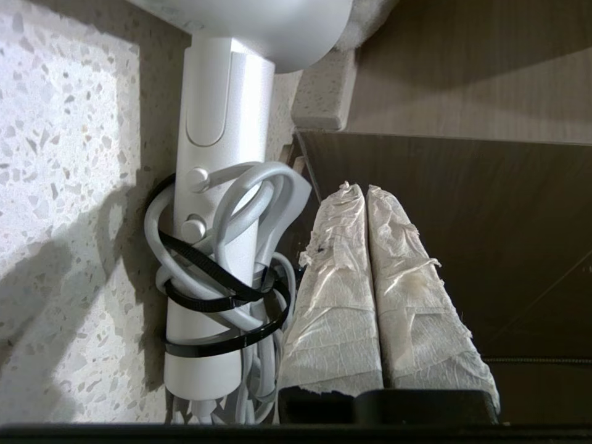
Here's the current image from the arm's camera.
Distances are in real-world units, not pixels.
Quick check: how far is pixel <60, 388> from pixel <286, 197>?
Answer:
~10.7 cm
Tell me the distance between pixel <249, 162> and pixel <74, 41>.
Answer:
~6.8 cm
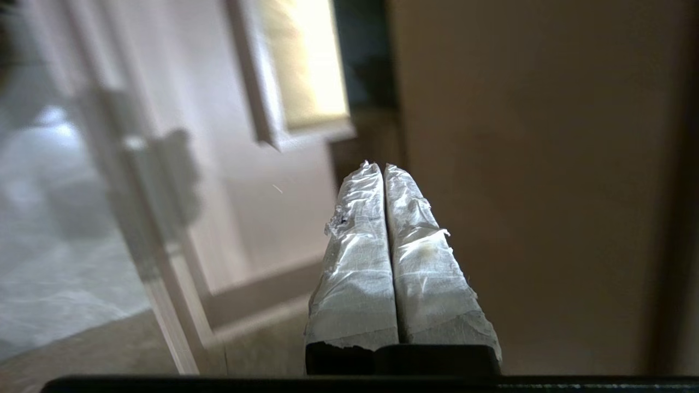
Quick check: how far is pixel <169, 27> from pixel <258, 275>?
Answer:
~44.0 cm
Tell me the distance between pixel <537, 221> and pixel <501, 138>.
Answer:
~8.3 cm
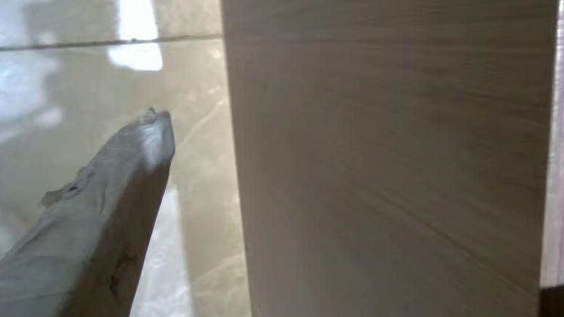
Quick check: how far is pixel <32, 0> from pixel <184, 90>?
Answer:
~15.2 cm
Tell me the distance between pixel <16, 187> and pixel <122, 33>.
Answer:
~17.9 cm
